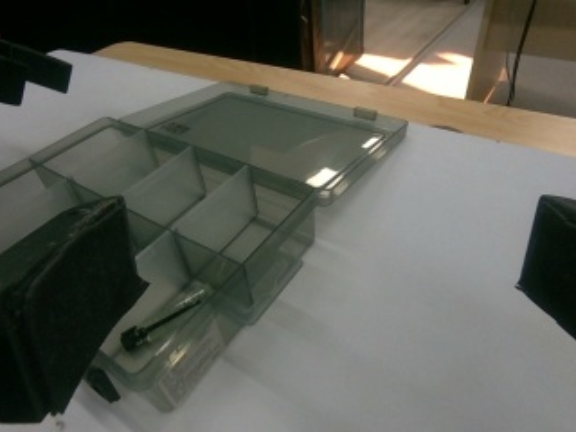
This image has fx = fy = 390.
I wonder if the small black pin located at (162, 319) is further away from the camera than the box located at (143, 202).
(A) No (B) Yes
(A)
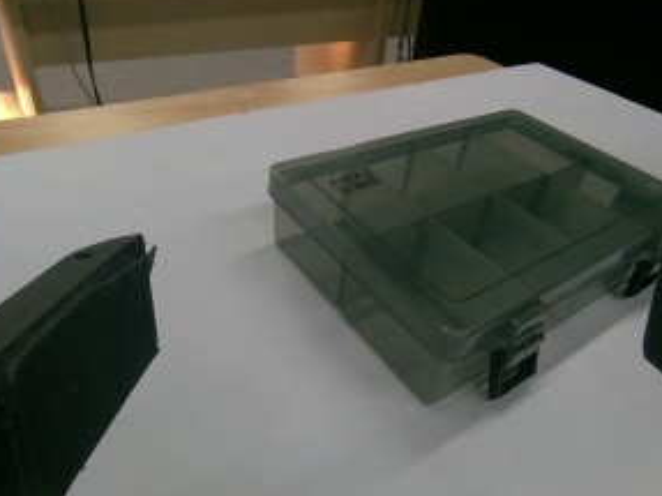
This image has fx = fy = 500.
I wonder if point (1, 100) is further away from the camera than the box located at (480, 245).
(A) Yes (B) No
(A)
